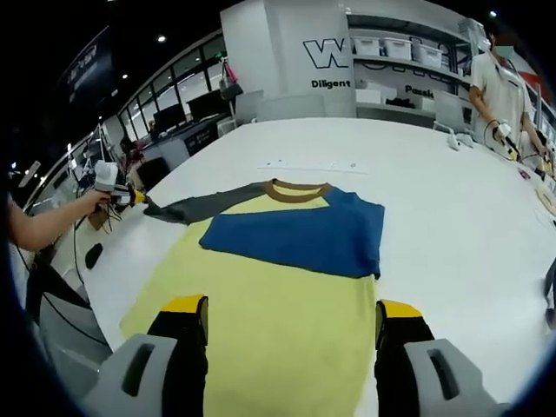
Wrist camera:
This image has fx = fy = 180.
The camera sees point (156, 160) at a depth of 1.962 m.
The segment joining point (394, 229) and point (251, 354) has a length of 0.268 m.
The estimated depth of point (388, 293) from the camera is 0.186 m.
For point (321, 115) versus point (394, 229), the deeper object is point (321, 115).
